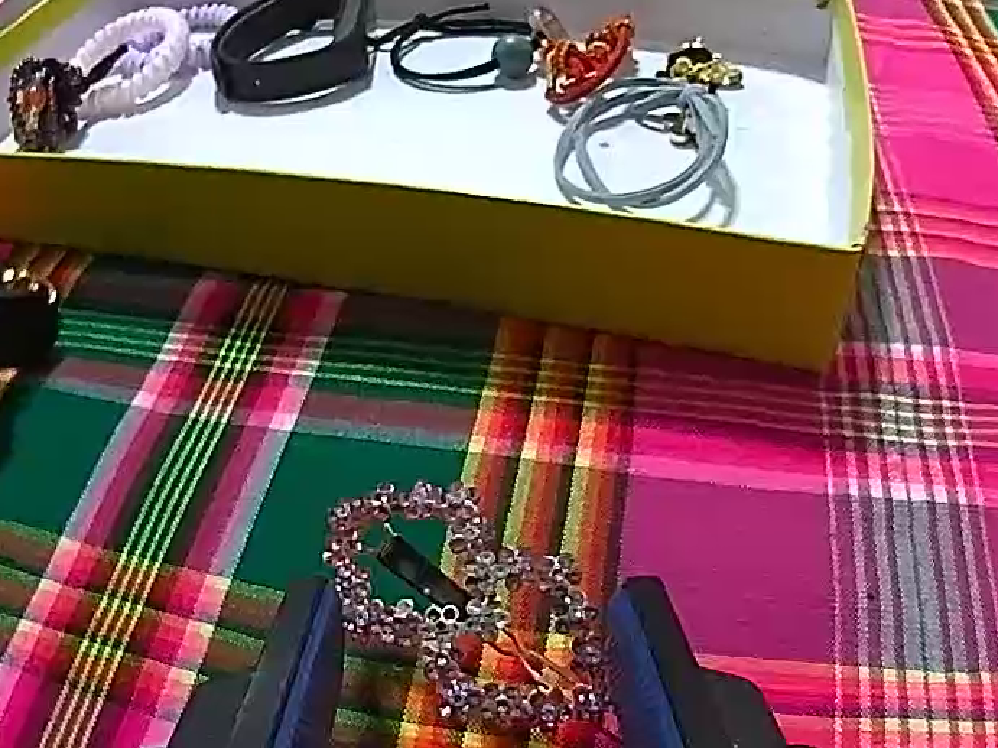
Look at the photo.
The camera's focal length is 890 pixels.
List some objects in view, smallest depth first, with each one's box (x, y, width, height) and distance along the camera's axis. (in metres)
pink beaded bracelet: [324, 481, 281, 253], 0.121 m
red hair tie: [533, 10, 102, 95], 0.249 m
dark beaded bracelet: [7, 48, 116, 104], 0.251 m
black cord bracelet: [376, 4, 160, 90], 0.261 m
white beaded bracelet: [72, 4, 163, 122], 0.299 m

